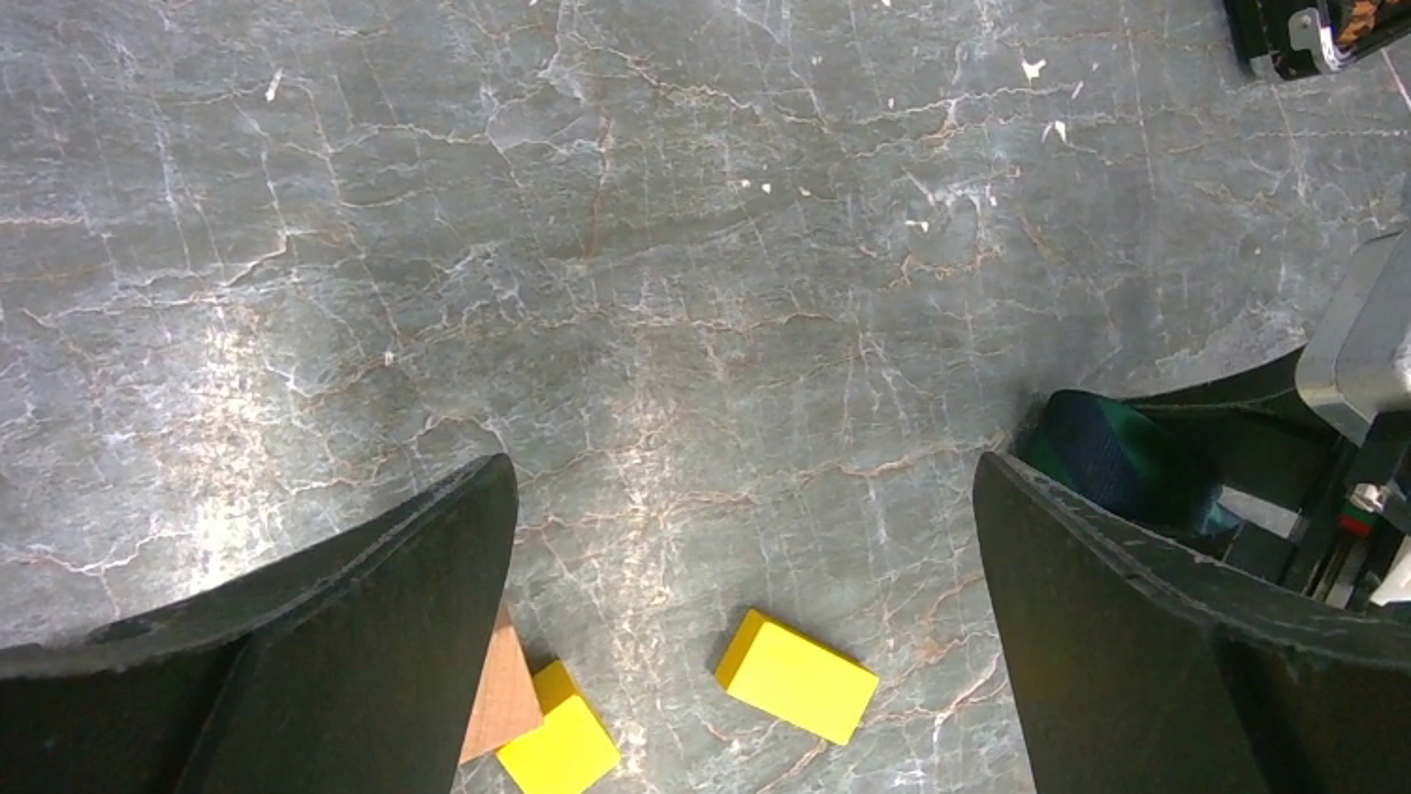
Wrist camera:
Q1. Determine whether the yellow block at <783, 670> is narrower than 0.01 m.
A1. nope

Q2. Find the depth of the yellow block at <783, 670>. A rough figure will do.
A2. About 10 in from the camera.

